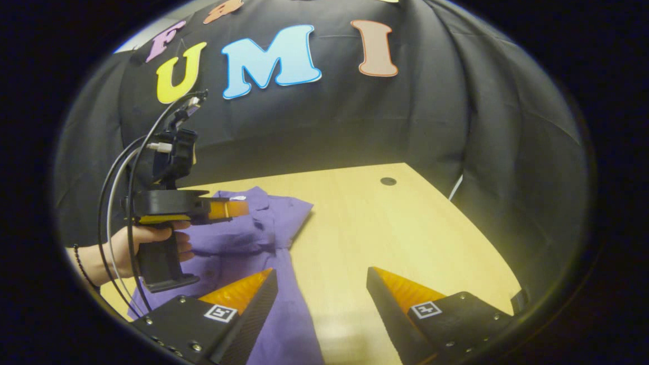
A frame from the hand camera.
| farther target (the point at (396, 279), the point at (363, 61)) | the point at (363, 61) |
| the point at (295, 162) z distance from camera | 64.8 cm |
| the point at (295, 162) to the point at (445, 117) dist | 62.0 cm |
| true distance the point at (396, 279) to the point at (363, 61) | 67.2 cm |
